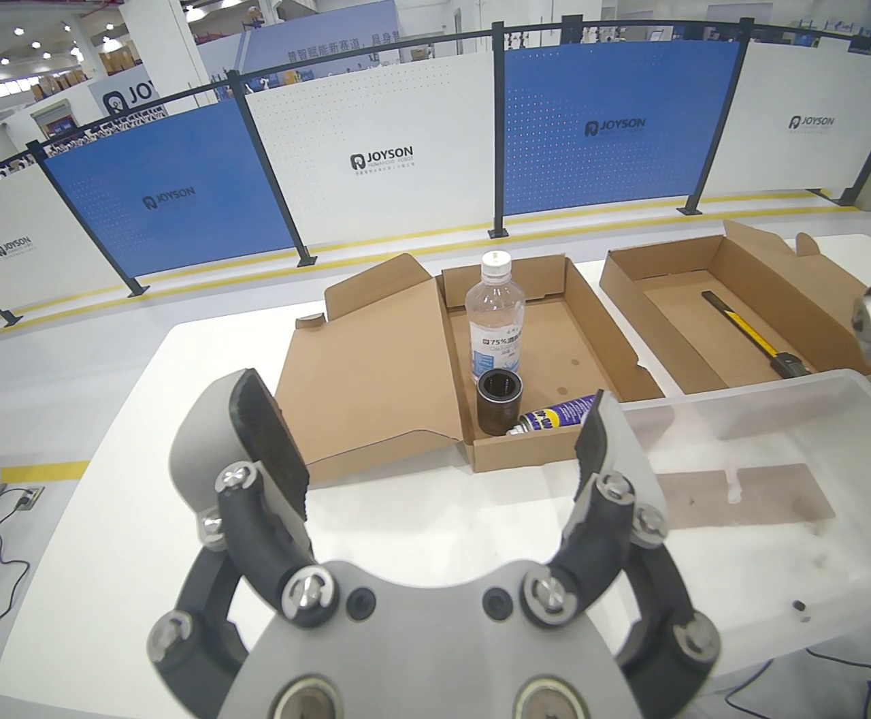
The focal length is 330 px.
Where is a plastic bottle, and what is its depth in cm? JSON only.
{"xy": [494, 303], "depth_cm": 34.3}
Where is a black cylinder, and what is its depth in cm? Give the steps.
Position in the image: (500, 388)
Edges: (477, 402), (520, 402)
Apparent size = 520 - 477 = 43 px
Physical size ≈ 4.6 cm
Depth = focal length · physical size / apparent size = 330 · 4.6 / 43 = 35.3 cm
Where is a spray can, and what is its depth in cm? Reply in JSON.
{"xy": [567, 412], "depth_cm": 35.7}
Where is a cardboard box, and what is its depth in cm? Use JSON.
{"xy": [757, 265], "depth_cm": 46.4}
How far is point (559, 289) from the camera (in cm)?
54.3
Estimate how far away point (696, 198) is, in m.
2.259
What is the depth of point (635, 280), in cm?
56.0
